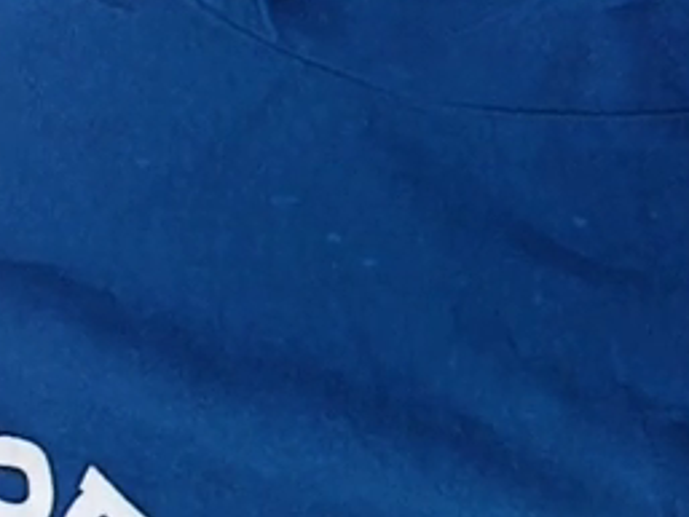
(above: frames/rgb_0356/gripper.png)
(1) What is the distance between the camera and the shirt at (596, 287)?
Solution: Estimated at 6.8 inches.
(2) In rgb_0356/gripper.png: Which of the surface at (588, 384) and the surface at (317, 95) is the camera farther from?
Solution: The more distant is the surface at (317, 95).
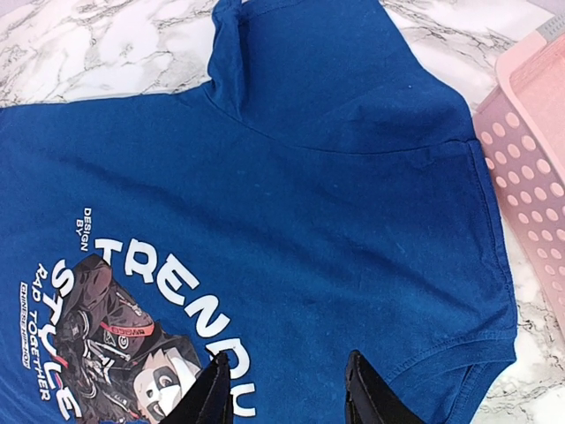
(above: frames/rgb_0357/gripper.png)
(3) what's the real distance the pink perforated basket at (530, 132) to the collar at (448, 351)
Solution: approx 5.6 inches
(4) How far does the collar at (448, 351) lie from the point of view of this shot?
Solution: Estimated at 6.5 inches.
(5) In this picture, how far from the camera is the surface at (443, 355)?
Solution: Looks like 6.5 inches.
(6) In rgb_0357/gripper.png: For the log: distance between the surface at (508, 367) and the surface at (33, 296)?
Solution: 16.4 inches
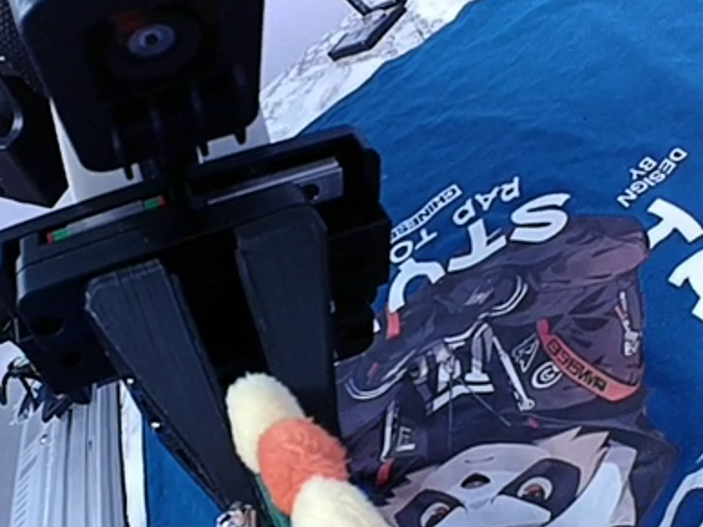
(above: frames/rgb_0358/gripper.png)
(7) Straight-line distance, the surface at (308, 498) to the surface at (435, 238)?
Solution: Looks like 9.0 inches.
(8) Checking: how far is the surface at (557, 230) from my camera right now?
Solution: Roughly 9.7 inches from the viewpoint.
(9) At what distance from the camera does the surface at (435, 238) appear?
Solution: Somewhere near 11.7 inches.
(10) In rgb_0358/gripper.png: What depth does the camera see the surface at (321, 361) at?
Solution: About 4.8 inches.
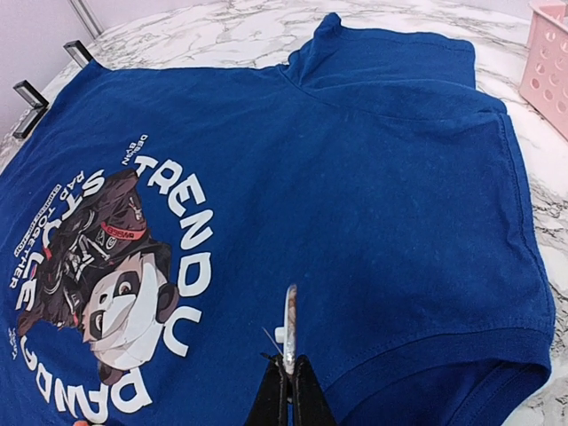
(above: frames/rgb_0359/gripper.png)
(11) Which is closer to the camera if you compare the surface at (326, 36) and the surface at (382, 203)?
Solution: Closer: the surface at (382, 203)
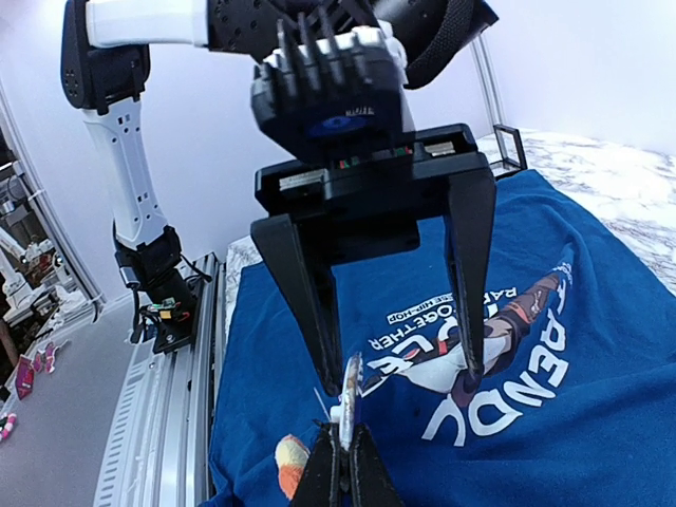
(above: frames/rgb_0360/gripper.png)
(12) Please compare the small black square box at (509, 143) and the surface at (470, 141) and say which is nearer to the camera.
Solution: Going with the surface at (470, 141).
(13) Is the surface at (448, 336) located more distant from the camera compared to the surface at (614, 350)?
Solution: Yes
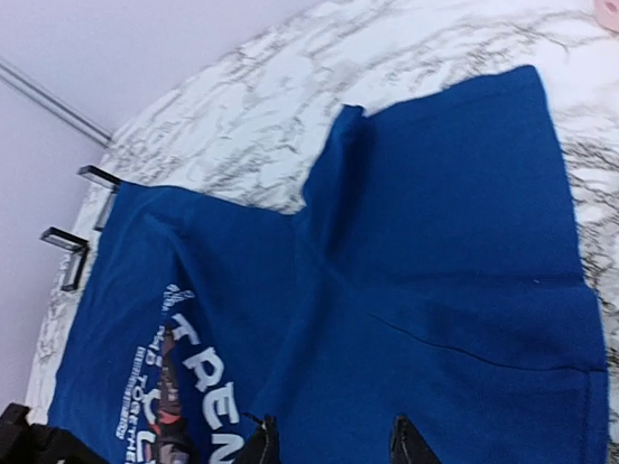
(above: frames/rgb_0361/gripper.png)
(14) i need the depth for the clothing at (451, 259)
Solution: It's roughly 7.3 inches from the lens.
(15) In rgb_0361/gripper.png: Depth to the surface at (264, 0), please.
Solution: That's 17.3 inches.
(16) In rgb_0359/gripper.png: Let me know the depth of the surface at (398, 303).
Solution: Depth: 5.5 inches.
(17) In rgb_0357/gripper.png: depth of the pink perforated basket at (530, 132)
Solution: It's 4.4 inches away.
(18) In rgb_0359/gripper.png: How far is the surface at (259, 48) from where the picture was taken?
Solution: Depth: 12.0 inches.
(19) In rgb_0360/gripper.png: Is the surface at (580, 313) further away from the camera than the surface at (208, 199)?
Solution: No
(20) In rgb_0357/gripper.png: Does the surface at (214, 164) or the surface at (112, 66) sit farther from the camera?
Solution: The surface at (112, 66), it's more distant.
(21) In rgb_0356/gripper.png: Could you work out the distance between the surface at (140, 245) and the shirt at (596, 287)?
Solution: Looks like 4.0 inches.
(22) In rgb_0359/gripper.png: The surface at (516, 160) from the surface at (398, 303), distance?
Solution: They're about 4.9 inches apart.
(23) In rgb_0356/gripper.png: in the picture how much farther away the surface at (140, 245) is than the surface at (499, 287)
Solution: Around 1.1 inches, I think.
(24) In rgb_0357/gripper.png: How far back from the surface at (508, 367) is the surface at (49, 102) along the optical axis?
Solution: It's 3.0 inches deeper.
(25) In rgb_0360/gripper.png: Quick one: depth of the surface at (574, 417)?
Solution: Approximately 6.8 inches.
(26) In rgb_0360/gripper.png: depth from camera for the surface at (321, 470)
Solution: That's 2.7 inches.
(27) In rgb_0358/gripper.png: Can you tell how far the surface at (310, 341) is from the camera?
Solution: 4.8 inches from the camera.
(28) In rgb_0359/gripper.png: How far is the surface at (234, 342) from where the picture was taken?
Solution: About 5.8 inches.
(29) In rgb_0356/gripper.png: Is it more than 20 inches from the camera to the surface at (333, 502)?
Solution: No
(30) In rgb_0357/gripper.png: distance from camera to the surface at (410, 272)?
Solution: It's about 7.0 inches away.
